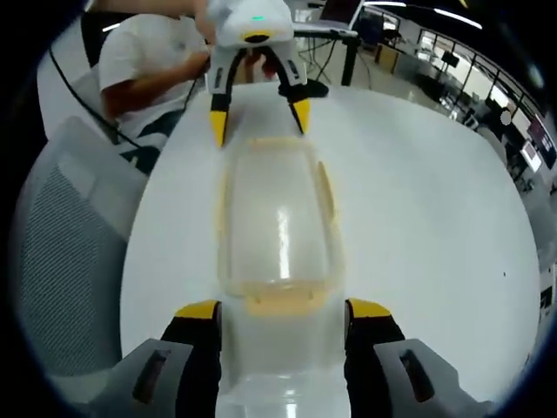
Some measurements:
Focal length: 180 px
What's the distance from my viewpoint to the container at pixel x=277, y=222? Looking through the camera, the container at pixel x=277, y=222 is about 17.8 centimeters away.
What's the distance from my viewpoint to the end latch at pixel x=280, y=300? Looking through the camera, the end latch at pixel x=280, y=300 is about 14.3 centimeters away.
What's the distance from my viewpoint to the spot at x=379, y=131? Looking through the camera, the spot at x=379, y=131 is about 26.6 centimeters away.
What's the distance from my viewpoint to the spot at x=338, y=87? Looking through the camera, the spot at x=338, y=87 is about 35.5 centimeters away.
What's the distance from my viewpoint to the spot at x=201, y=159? Looking through the camera, the spot at x=201, y=159 is about 22.2 centimeters away.
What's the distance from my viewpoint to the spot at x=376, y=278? Looking through the camera, the spot at x=376, y=278 is about 15.1 centimeters away.
